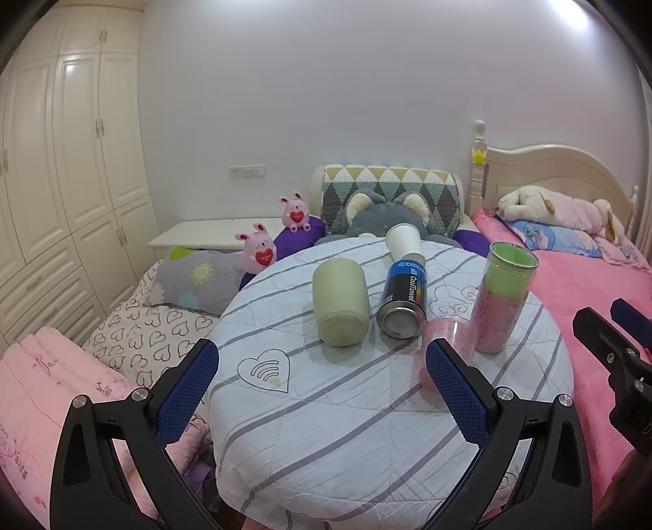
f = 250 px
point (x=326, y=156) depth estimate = 1.24 meters.
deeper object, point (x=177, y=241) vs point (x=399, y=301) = Point (x=177, y=241).
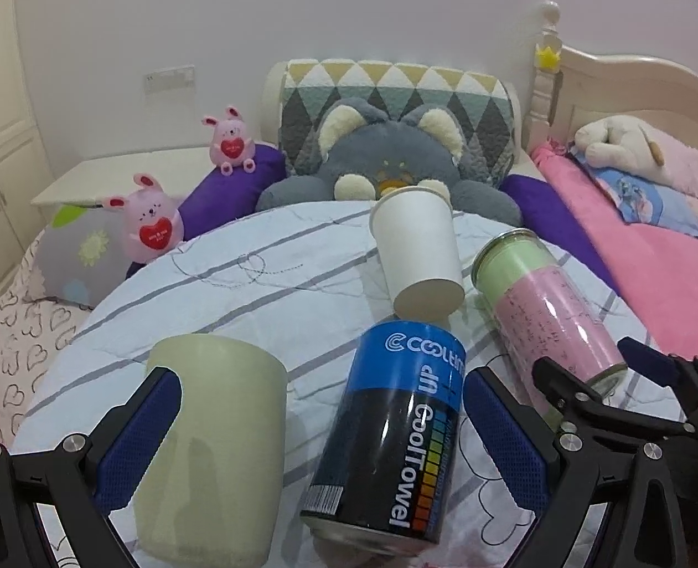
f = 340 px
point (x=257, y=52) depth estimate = 0.89 meters.
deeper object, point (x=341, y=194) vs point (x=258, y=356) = Point (x=341, y=194).
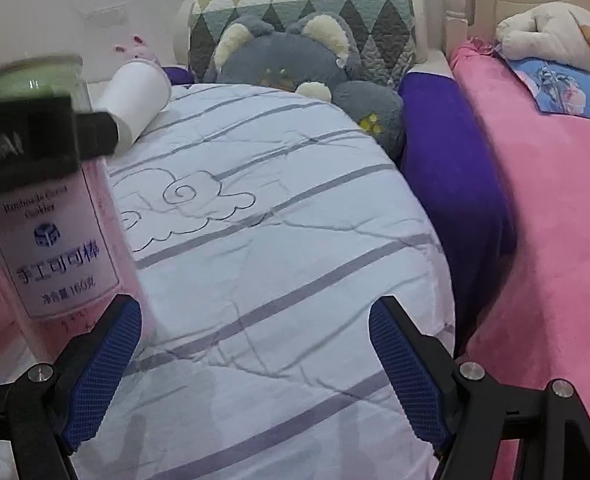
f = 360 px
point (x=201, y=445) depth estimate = 0.12 meters.
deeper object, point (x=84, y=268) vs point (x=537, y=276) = Point (x=537, y=276).
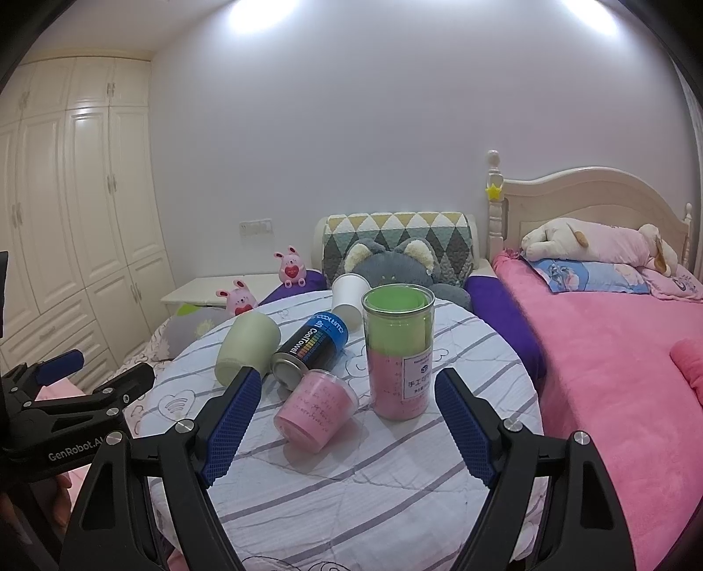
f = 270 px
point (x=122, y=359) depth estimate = 1.40 meters.
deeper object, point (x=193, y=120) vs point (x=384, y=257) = Point (x=193, y=120).
